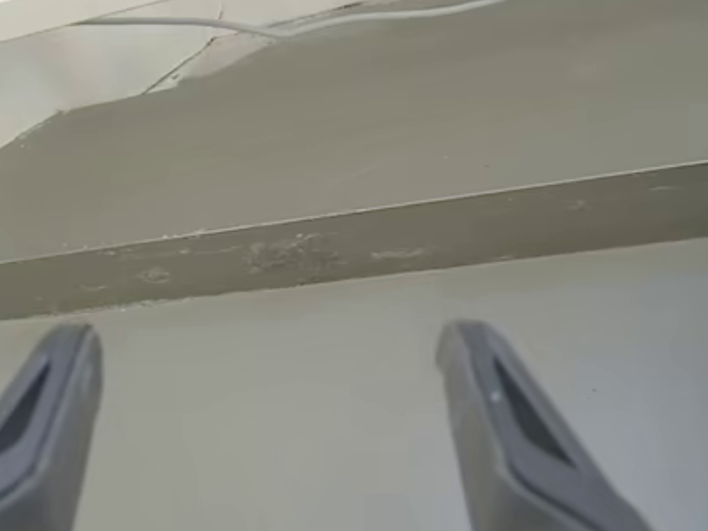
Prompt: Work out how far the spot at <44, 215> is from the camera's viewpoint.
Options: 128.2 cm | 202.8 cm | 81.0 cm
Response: 81.0 cm

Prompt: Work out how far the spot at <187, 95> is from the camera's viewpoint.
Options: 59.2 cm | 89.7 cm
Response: 89.7 cm

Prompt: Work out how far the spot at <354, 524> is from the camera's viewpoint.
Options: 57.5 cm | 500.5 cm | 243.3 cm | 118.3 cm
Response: 57.5 cm

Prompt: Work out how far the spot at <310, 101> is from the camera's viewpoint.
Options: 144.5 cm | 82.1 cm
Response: 82.1 cm

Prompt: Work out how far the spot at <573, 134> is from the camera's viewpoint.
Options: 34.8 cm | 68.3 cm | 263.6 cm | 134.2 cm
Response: 68.3 cm

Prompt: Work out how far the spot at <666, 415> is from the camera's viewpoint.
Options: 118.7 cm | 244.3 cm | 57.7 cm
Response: 57.7 cm

